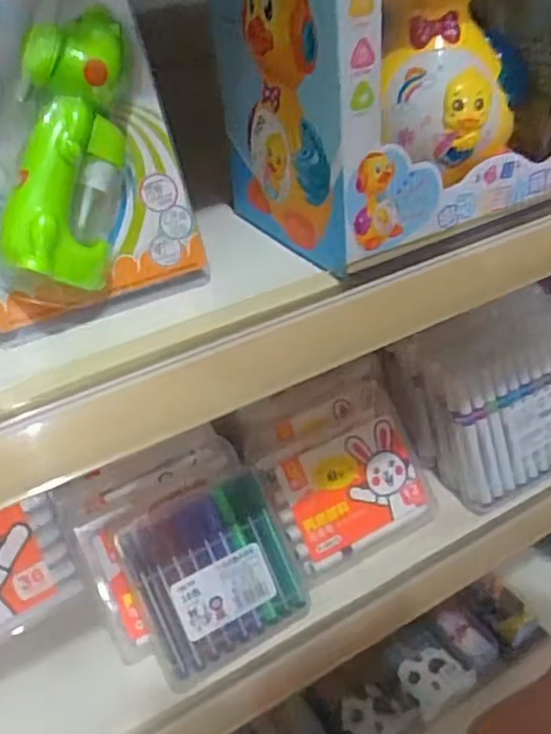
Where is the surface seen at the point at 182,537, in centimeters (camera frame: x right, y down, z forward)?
(-8.1, 14.7, 58.2)

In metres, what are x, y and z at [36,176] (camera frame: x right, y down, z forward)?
(-0.122, -0.097, 0.333)

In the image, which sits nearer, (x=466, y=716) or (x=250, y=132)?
(x=250, y=132)

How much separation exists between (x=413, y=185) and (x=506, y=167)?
0.079 meters

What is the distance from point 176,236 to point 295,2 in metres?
0.145

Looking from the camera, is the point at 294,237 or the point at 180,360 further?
the point at 294,237

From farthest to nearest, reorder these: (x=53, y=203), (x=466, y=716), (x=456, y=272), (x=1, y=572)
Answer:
(x=466, y=716)
(x=1, y=572)
(x=456, y=272)
(x=53, y=203)

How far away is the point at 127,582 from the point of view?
578 mm

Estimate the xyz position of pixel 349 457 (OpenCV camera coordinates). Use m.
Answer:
(0.073, 0.090, 0.673)

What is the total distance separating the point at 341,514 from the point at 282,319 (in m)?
0.329

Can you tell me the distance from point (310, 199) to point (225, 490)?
313 millimetres

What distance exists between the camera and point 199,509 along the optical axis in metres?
0.593

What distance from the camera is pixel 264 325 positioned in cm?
38.0

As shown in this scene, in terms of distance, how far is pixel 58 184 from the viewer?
13.31 inches

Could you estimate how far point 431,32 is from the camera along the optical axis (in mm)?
407

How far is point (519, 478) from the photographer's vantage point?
0.716 m

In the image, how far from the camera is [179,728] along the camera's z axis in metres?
0.573

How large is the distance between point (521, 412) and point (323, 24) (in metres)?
0.497

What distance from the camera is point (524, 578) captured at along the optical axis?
1.044 m

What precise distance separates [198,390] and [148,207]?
116mm

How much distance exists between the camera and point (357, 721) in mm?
878

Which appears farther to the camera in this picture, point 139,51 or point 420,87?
point 420,87

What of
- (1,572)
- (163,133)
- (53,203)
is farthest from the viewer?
(1,572)
